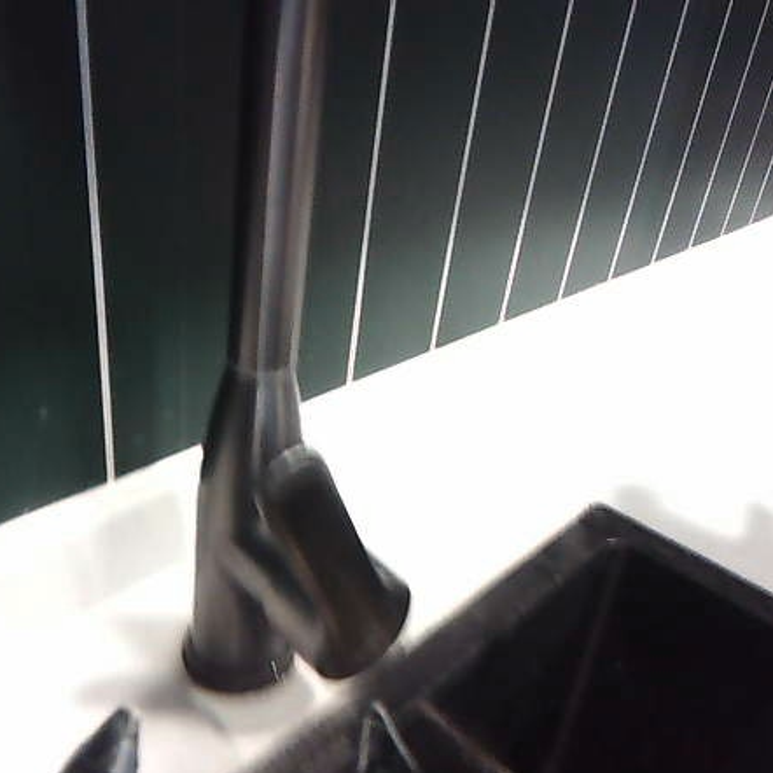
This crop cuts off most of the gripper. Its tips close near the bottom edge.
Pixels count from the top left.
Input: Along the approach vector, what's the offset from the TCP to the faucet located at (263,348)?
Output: About 17.6 centimetres
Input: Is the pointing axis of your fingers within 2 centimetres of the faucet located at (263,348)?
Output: No
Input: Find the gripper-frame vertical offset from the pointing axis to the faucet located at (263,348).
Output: 2.7 centimetres down
